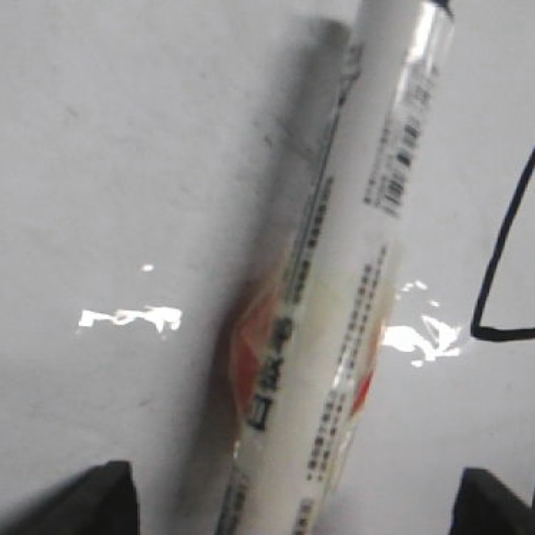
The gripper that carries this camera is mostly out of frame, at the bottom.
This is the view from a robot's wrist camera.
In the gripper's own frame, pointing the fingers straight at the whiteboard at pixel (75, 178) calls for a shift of 3.5 centimeters left and 5.2 centimeters up.
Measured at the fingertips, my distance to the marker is 3.1 centimeters.
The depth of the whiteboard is 11.6 centimeters.
